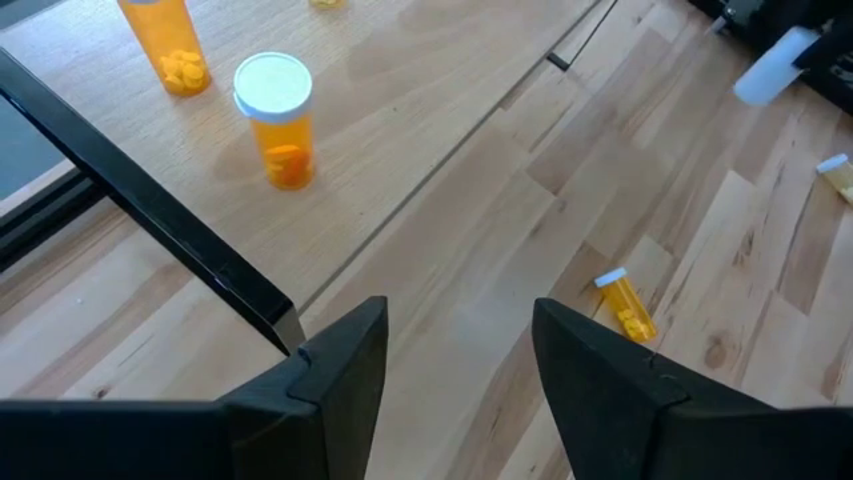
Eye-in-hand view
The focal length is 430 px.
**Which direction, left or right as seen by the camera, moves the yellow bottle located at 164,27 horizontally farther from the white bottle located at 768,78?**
Left.

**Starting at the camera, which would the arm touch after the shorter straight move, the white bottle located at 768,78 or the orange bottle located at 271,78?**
The orange bottle.

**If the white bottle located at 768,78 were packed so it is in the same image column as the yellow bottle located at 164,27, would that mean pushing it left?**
Yes.

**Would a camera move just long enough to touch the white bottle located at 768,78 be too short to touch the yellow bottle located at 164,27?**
No.

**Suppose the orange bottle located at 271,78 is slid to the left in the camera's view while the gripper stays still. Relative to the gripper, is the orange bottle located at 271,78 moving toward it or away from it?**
Away from it.

